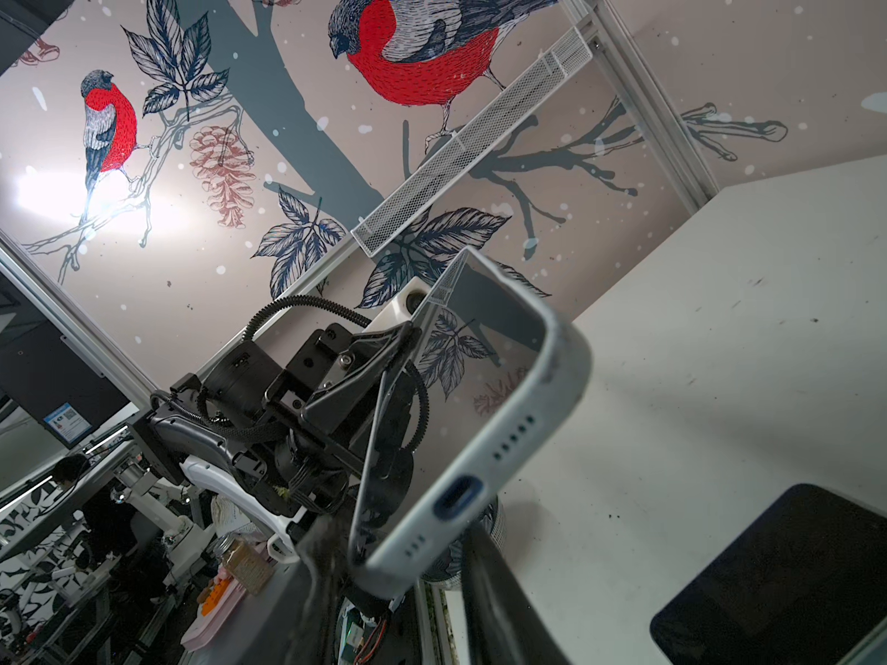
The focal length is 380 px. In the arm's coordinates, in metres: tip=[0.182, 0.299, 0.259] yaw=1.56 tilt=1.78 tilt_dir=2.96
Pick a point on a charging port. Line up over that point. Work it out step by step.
Charging port: at (455, 499)
Where the gripper would land: (395, 540)
Error right in the image ≈ 0.023 m
Error up in the image ≈ -0.018 m, ignoring height (the point only appears above the landing spot because of the viewpoint)
Image right, in the arm's axes = (cos(yaw), sin(yaw)) = (cos(1.56), sin(1.56)) = (0.011, 1.000)
Image up, in the arm's axes = (-sin(yaw), cos(yaw)) = (-1.000, 0.011)
Move = error right × image right + error up × image up = 0.023 × (0.011, 1.000) + (-0.018) × (-1.000, 0.011) = (0.018, 0.023) m
New position = tip + move = (0.182, 0.299) + (0.018, 0.023) = (0.200, 0.322) m
Length of the move = √(0.018² + 0.023²) = 0.029 m
Lined up already (within 0.02 m)? 0.029 ≥ 0.02, so no
